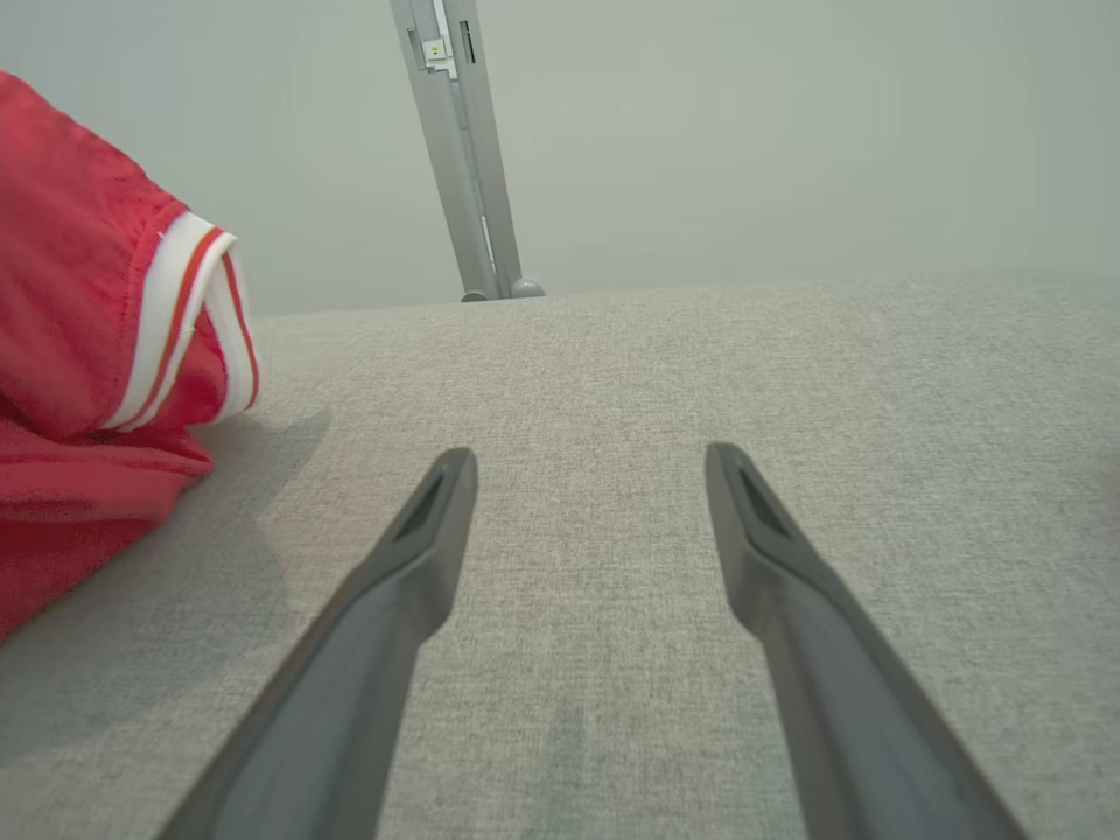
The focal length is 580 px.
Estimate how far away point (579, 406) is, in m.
0.253
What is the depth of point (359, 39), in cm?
53.6
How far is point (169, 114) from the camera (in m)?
0.586
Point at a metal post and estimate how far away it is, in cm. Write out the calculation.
Location: (460, 152)
Edge pixels: (429, 156), (499, 140)
Apparent size = √((499 − 429)² + (156 − 140)²) = 72 px
Physical size ≈ 7.4 cm
Distance from the camera = focal length × physical size / apparent size = 580 × 7.4 / 72 = 59.6 cm
